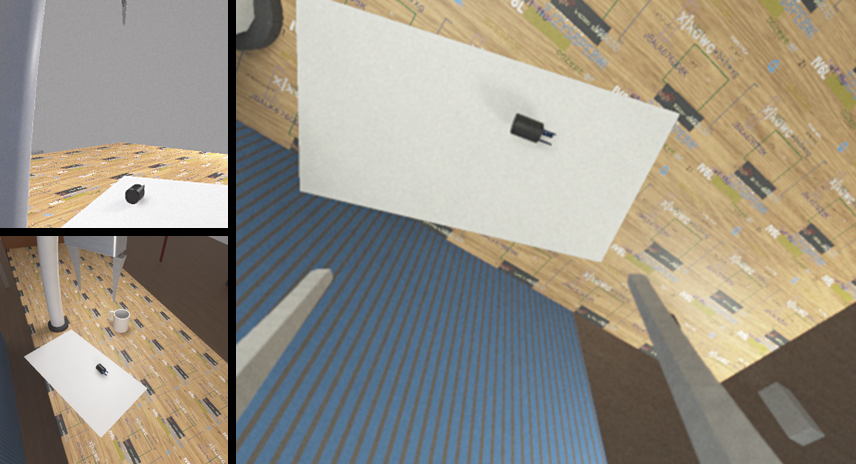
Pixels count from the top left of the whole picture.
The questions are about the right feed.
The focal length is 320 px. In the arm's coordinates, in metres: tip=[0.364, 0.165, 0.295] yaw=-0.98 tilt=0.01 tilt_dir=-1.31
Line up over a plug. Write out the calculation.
Plug: pixel (530, 128)
Spot straight below the gripper: (502, 103)
Gap right in the image ≈ 0.032 m
Gap up in the image ≈ -0.022 m
Image right, in the arm's axes = (cos(yaw), sin(yaw)) = (cos(-0.98), sin(-0.98)) = (0.557, -0.830)
Image up, in the arm's axes = (-sin(yaw), cos(yaw)) = (0.830, 0.557)
Move = gap right · image right + gap up · image up = 0.032 · (0.557, -0.830) + (-0.022) · (0.830, 0.557) = (0.000, -0.039) m
Target = tip + move = (0.364, 0.165) + (0.000, -0.039) = (0.364, 0.126) m
Distance to move = √(0.000² + (-0.039)²) = 0.039 m
Lined up already (within 0.02 m)? 0.039 ≥ 0.02, so no
